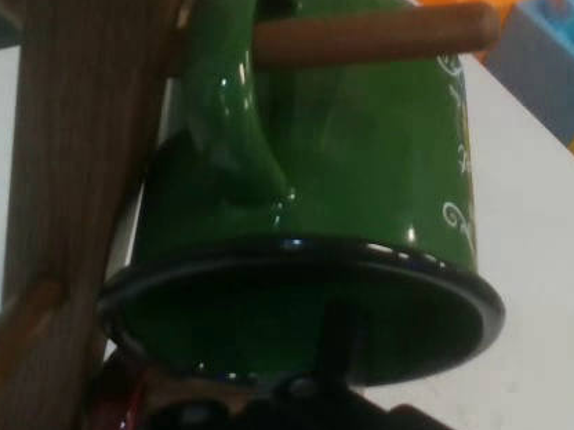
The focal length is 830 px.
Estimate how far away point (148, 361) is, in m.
0.204
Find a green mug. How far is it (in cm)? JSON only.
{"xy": [309, 189], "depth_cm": 16.5}
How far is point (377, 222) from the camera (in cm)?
16.5
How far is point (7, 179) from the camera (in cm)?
43.9
